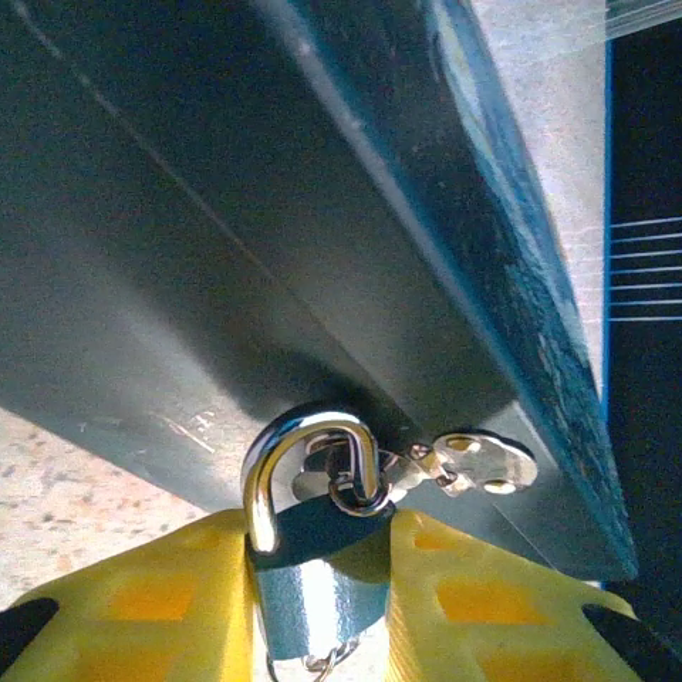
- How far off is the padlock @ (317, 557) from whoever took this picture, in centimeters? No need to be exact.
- 8 centimeters.
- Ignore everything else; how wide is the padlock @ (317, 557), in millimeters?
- 21 millimeters.
